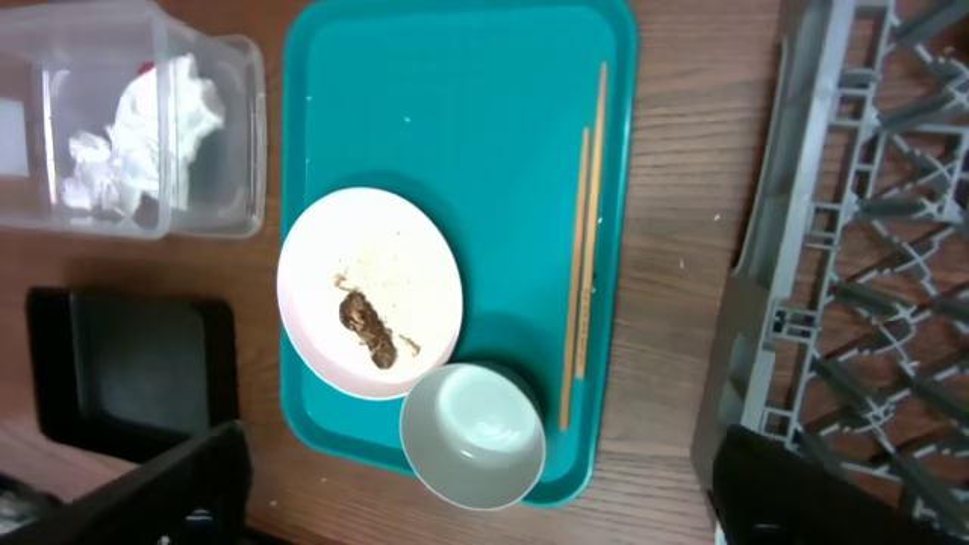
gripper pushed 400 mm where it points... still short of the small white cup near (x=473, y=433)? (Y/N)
N

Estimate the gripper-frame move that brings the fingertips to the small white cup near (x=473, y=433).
left 8 mm, down 235 mm, forward 258 mm

